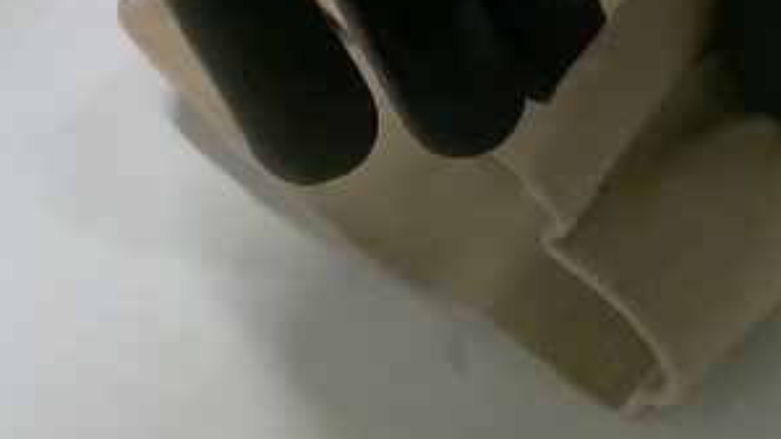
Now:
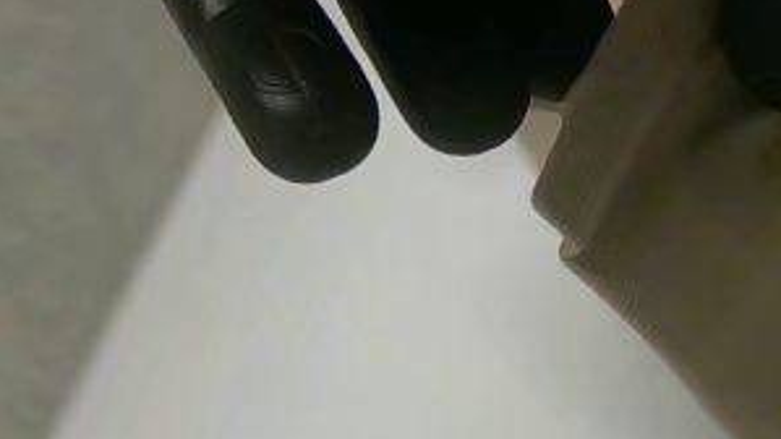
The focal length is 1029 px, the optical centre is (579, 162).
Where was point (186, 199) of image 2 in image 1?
out of view
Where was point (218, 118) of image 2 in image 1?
out of view
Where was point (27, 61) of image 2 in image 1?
out of view
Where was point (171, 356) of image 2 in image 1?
out of view
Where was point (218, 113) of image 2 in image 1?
out of view
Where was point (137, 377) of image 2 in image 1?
out of view
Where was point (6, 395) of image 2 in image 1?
out of view
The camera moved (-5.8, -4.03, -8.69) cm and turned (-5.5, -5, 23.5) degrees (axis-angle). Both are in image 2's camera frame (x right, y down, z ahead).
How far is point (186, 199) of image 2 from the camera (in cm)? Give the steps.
In image 1: out of view, so can't triangulate
Depth ≈ 62.5 cm
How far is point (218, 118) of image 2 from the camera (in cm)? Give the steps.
In image 1: out of view, so can't triangulate
Depth ≈ 64.6 cm
